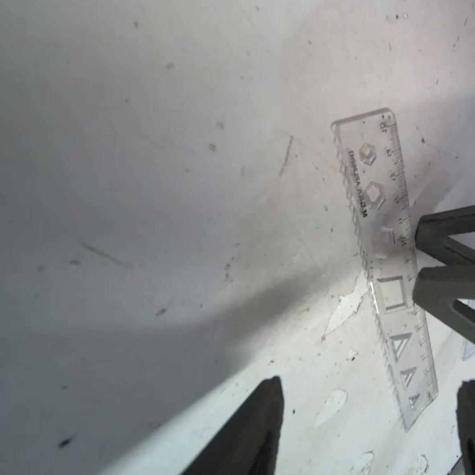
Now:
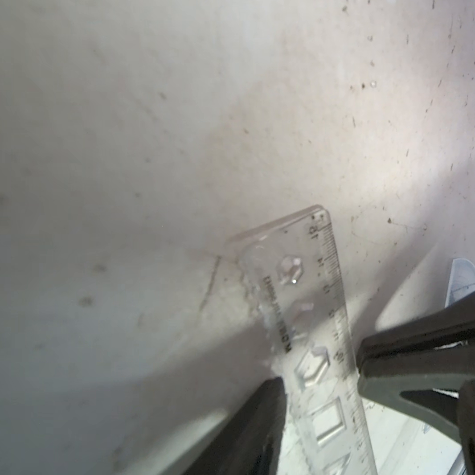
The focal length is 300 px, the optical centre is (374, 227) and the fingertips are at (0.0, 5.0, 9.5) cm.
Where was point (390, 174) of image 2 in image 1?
[422, 97]
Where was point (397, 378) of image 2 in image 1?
[450, 282]
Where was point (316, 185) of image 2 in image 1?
[361, 94]
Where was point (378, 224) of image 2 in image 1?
[413, 141]
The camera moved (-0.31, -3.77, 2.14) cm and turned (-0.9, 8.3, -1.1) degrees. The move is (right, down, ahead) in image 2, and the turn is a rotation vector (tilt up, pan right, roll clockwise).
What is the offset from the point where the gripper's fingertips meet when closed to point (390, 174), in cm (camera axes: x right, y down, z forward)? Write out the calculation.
Same point in image 1: (422, 97)
Lens distortion: small
Corrected for the turn = (422, 97) rotated by (0.9, -8.3, 1.1) degrees = (381, 94)
Disparity in y = 94 − 174 = -80 px
Pixels from centre = 94 − 227 = -133 px
Depth = (focal length × move down − pixels from centre × move ahead) ÷ disparity = (300 × (-3.77) − (-133) × 2.14) ÷ (-80) = (-1131 − (-284.62)) ÷ (-80) = -846.38 ÷ (-80) = 10.6 cm
Right of the camera = (x − centre x) × depth ÷ focal length = (390 − 374) × 10.6 ÷ 300 = 0.6 cm
Down from the camera = (y − centre y) × depth ÷ focal length = (174 − 227) × 10.6 ÷ 300 = -1.9 cm
From the fingertips = (right, down, depth) − fingertips = (0.6, -1.9, 10.6) − (0.0, 5.0, 9.5) = (0.6, -6.9, 1.1) cm
If I closed now, would that point be between the fingertips? no
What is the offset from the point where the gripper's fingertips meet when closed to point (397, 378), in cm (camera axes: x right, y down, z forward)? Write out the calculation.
Same point in image 1: (450, 282)
Lens distortion: small
Corrected for the turn = (450, 282) rotated by (0.9, -8.3, 1.1) degrees = (404, 277)
Disparity in y = 277 − 378 = -101 px
Pixels from centre = 277 − 227 = 50 px
Depth = (focal length × move down − pixels from centre × move ahead) ÷ disparity = (300 × (-3.77) − 50 × 2.14) ÷ (-101) = (-1131 − 107) ÷ (-101) = -1238 ÷ (-101) = 12.3 cm
Right of the camera ≈ 0.9 cm
Down from the camera ≈ 5.8 cm
From the fingertips = (right, down, depth) − fingertips = (0.9, 5.8, 12.3) − (0.0, 5.0, 9.5) = (0.9, 0.8, 2.8) cm
If I closed now, would that point be between the fingertips? no
